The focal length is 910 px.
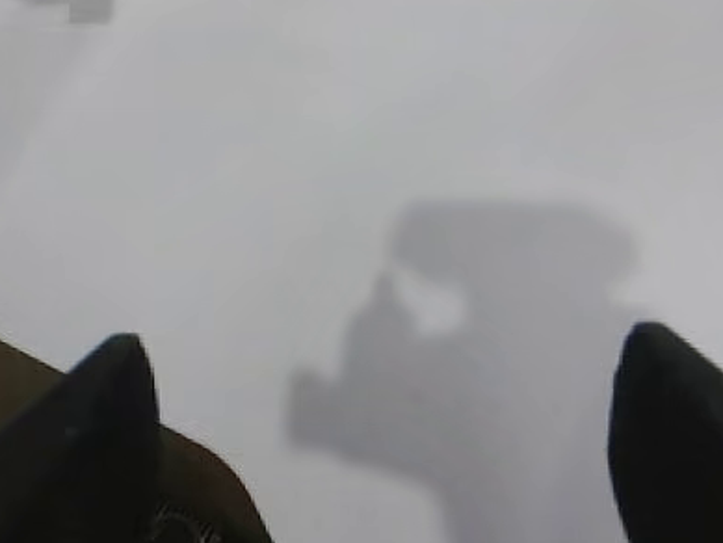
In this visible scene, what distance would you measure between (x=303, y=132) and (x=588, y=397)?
14.8cm

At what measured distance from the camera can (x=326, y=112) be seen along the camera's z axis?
1.194 feet

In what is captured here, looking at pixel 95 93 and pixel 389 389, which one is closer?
pixel 389 389

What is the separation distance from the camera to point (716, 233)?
32.9cm

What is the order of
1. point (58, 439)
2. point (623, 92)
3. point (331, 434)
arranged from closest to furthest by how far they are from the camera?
point (58, 439) → point (331, 434) → point (623, 92)

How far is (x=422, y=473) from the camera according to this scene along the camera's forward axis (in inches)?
12.45

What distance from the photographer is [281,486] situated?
32.1cm

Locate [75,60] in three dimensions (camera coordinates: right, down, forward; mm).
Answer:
(-120, -89, 385)

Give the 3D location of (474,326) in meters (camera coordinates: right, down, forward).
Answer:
(0.041, 0.020, 0.329)

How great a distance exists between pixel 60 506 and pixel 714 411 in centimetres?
6.6

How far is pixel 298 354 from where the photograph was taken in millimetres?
334

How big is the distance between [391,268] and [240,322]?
0.193 feet

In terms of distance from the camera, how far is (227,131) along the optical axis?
36.6 centimetres

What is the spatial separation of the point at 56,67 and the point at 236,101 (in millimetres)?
80

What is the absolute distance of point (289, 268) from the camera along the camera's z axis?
34.5 cm

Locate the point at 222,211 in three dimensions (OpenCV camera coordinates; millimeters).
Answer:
(-54, -24, 355)

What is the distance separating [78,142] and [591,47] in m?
0.211

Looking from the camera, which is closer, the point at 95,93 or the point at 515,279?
the point at 515,279

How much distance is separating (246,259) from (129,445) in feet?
0.781

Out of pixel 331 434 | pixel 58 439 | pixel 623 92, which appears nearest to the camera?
pixel 58 439

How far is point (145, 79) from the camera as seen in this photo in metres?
0.378

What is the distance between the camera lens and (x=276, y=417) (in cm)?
32.8

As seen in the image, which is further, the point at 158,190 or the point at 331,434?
the point at 158,190
